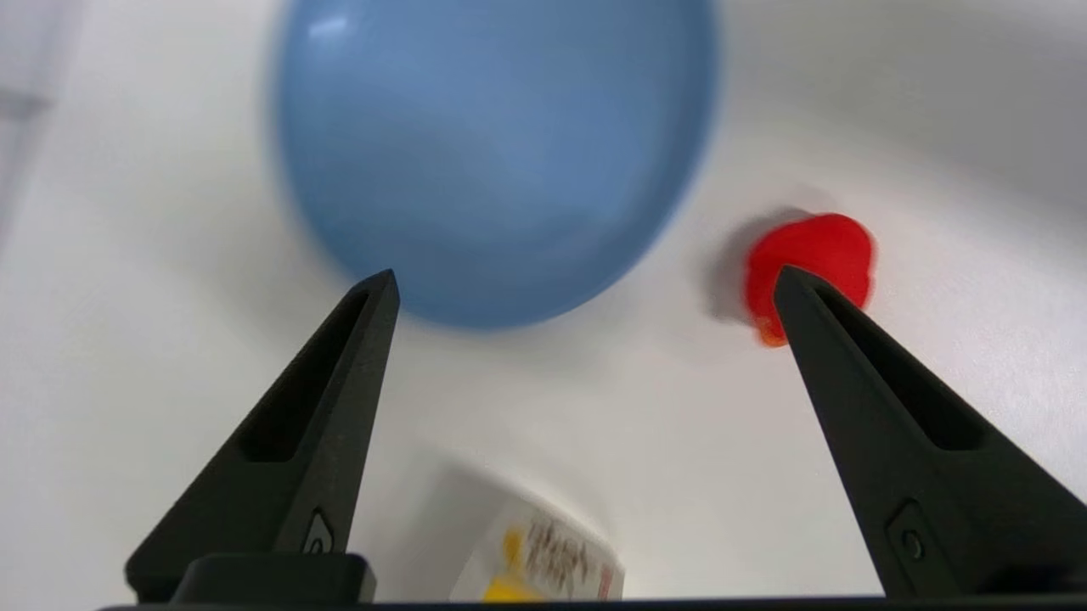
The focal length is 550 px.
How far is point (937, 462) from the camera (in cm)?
7.4
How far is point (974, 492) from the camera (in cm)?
7.0
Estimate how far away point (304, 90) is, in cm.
25.3
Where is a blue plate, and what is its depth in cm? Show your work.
Position in the image: (492, 121)
Edges: (285, 163), (696, 163)
Size in the image = 696 - 285 = 411 px
Actual size ≈ 18.3 cm
Distance = focal length · actual size / size in the image = 550 · 18.3 / 411 = 24.5 cm
